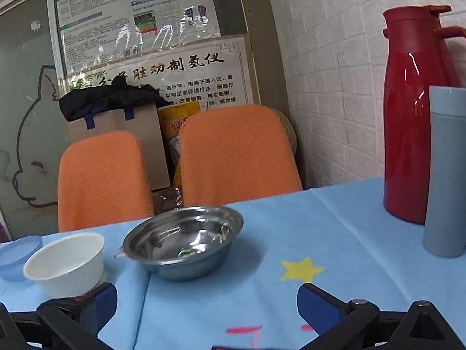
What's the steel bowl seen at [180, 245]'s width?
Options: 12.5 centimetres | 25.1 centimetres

12.5 centimetres

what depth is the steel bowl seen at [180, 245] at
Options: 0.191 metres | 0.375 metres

0.375 metres

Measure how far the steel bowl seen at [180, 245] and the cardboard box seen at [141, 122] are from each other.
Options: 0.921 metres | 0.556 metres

0.921 metres

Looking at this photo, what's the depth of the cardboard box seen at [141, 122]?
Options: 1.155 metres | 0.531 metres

1.155 metres

